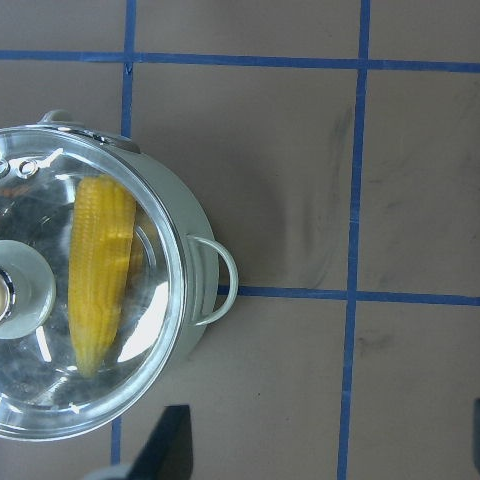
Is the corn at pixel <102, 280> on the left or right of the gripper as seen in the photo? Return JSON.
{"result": "left"}
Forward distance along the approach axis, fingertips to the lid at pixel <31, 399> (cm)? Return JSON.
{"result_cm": 22.2}
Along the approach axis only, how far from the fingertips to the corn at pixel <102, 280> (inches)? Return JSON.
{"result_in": 9.3}
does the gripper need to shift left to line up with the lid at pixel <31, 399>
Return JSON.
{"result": true}
